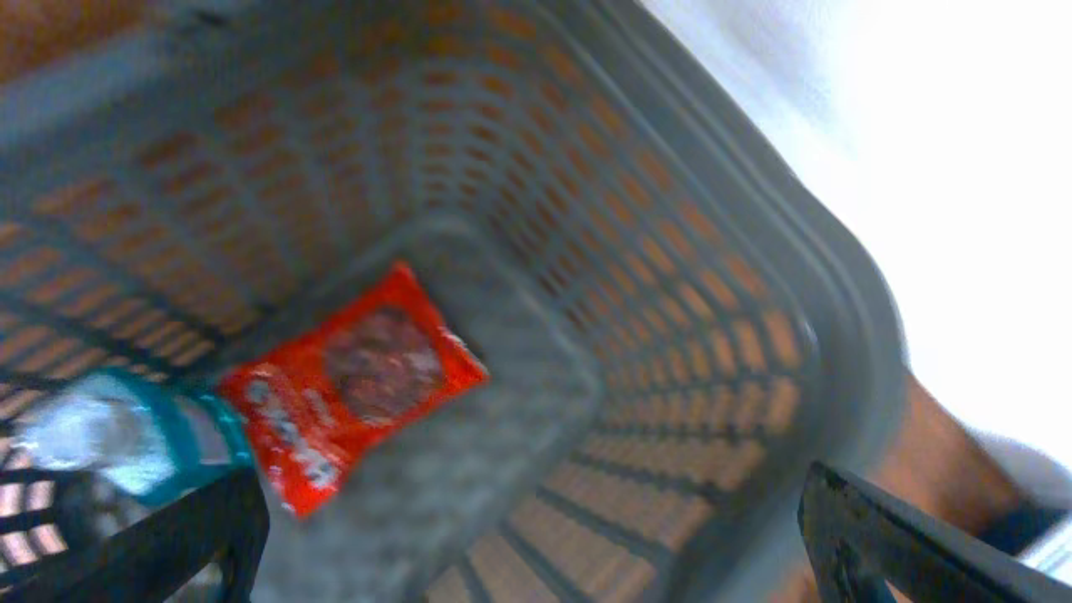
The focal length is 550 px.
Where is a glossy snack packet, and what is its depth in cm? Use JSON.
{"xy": [371, 371], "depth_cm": 41.0}
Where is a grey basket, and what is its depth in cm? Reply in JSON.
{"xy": [285, 143], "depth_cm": 27.8}
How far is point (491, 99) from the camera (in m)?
0.326
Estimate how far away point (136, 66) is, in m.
0.199
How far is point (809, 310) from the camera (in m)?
0.240
